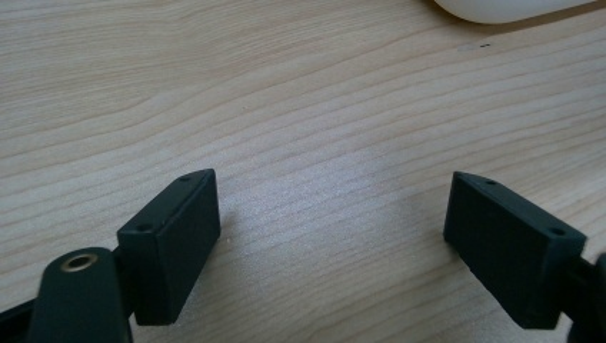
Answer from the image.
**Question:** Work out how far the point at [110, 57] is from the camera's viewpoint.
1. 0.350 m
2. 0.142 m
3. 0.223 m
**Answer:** 2

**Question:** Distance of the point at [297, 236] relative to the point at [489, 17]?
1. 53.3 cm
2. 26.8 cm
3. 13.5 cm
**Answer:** 3

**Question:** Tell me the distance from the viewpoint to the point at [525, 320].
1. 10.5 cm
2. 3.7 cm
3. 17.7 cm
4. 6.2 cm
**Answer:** 4

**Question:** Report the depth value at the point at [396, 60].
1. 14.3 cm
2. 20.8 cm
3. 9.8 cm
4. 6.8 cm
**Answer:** 1

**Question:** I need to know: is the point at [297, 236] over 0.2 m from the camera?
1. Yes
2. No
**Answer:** 2

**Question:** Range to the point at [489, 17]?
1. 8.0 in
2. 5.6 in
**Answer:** 2

